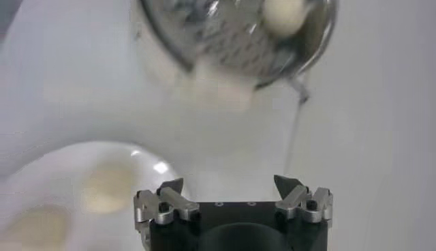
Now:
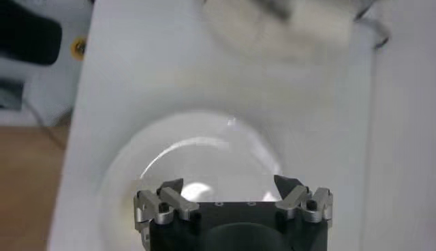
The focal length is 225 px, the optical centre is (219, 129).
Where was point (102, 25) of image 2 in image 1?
[20, 35]
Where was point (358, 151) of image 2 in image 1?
[271, 191]
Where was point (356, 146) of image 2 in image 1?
[270, 186]
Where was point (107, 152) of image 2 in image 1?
[0, 171]
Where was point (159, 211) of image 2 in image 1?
on the gripper
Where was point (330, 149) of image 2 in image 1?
[245, 187]
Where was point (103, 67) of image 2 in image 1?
[13, 80]
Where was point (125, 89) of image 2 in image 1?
[37, 106]
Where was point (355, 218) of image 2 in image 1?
out of view
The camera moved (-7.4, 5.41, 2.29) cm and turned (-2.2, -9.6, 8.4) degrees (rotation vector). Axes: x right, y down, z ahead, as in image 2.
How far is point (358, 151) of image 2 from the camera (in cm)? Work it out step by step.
Match in image 1: (271, 191)
Lens distortion: small
With the camera's turn undone = (271, 191) rotated by (2.2, 9.6, -8.4) degrees = (320, 174)
Disparity in x = 320 - 358 = -38 px
Pixels from centre = 320 - 219 = 101 px
Depth = (focal length * move right - pixels from centre * move ahead) / disparity = (225 * (-7.4) - 101 * 2.29) / (-38) = (-1665 - 231.29) / (-38) = -1896.29 / (-38) = 49.9 cm
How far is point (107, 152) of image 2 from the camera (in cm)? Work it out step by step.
Match in image 1: (0, 171)
Lens distortion: small
With the camera's turn undone = (0, 171) rotated by (2.2, 9.6, -8.4) degrees = (71, 182)
Disparity in x = 71 - 107 = -36 px
Pixels from centre = 71 - 219 = -148 px
Depth = (focal length * move right - pixels from centre * move ahead) / disparity = (225 * (-7.4) - (-148) * 2.29) / (-36) = (-1665 - (-338.92)) / (-36) = -1326.08 / (-36) = 36.8 cm
